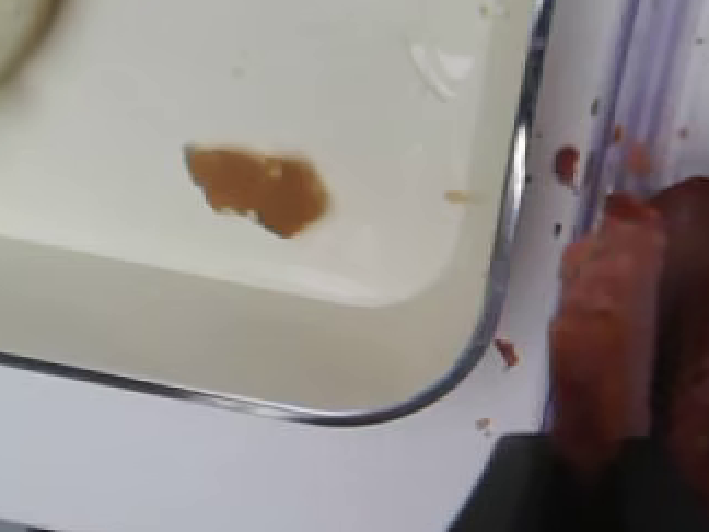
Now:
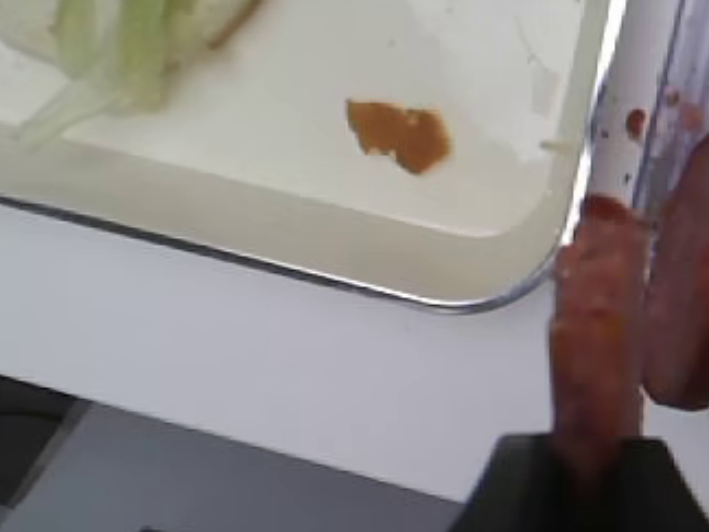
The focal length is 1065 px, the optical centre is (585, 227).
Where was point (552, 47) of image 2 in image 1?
[454, 74]
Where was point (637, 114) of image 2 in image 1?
[568, 153]
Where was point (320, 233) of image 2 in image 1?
[166, 319]
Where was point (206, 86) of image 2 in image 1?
out of view
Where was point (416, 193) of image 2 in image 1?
[289, 260]
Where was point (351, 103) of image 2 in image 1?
[191, 151]
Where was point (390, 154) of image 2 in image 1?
[249, 214]
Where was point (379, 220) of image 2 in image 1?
[244, 291]
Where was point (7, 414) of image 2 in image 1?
out of view
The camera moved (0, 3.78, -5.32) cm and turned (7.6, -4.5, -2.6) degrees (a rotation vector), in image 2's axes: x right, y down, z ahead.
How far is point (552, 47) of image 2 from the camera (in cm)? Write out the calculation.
Match in image 1: (454, 74)
Lens distortion: small
Corrected for the turn = (454, 74) rotated by (-7.6, 4.5, 2.6) degrees = (543, 213)
Disparity in y = 213 − 47 = 166 px
Pixels from centre = 213 − 227 = -14 px
Depth = (focal length × move down − pixels from centre × move ahead) ÷ disparity = (1065 × 3.78 − (-14) × (-5.32)) ÷ 166 = (4025.7 − 74.48) ÷ 166 = 3951.22 ÷ 166 = 23.8 cm
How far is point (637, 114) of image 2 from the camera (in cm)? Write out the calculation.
Match in image 1: (568, 153)
Lens distortion: small
Corrected for the turn = (568, 153) rotated by (-7.6, 4.5, 2.6) degrees = (652, 296)
Disparity in y = 296 − 114 = 182 px
Pixels from centre = 296 − 227 = 69 px
Depth = (focal length × move down − pixels from centre × move ahead) ÷ disparity = (1065 × 3.78 − 69 × (-5.32)) ÷ 182 = (4025.7 − (-367.08)) ÷ 182 = 4392.78 ÷ 182 = 24.1 cm
